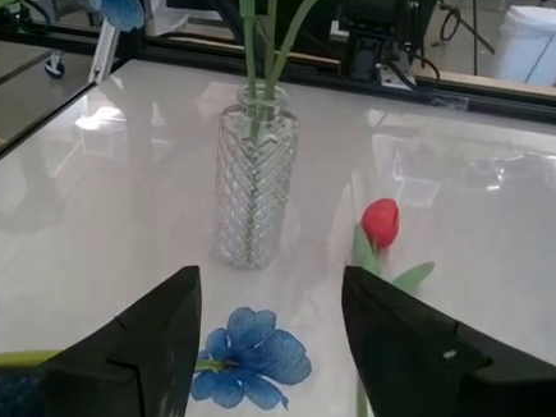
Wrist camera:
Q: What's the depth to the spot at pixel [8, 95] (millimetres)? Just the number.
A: 518
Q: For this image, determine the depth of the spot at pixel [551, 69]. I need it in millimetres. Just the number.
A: 2930
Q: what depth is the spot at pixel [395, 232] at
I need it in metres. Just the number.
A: 0.354
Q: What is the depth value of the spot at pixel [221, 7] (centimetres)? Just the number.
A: 59.3
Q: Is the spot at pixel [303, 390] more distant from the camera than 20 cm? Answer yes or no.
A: yes
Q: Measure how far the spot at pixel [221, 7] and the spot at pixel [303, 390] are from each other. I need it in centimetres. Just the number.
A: 53.7
